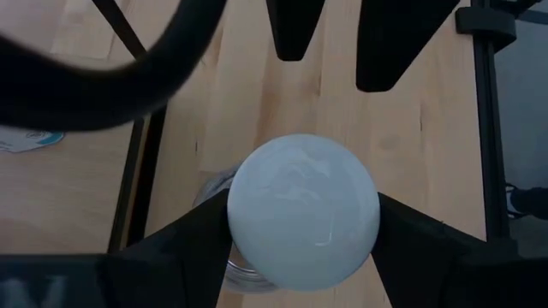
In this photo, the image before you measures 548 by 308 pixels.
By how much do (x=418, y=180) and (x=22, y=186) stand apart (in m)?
0.282

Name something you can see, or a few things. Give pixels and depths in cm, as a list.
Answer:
- white cap (303, 212): 8.5 cm

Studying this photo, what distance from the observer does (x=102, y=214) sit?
6.47 inches

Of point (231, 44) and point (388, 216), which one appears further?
point (231, 44)

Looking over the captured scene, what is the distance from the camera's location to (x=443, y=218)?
0.230 meters

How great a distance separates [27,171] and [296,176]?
0.175 meters

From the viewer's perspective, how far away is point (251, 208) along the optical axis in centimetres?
8.6

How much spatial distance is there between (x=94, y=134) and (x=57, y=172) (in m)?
0.031

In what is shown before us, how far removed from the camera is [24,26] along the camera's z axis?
0.234 m

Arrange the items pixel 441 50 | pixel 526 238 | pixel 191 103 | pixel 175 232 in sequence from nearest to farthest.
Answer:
pixel 175 232
pixel 191 103
pixel 441 50
pixel 526 238

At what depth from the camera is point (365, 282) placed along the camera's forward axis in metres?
0.214

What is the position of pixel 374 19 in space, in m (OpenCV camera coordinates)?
(0.024, -0.033, 0.066)

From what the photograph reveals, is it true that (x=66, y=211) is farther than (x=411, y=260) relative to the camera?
Yes

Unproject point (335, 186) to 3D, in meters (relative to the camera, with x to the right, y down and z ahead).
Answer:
(0.019, 0.009, 0.088)

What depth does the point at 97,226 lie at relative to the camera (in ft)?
0.534

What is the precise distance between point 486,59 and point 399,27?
0.274 m

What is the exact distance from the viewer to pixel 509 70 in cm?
127.0

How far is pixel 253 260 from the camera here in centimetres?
8.3
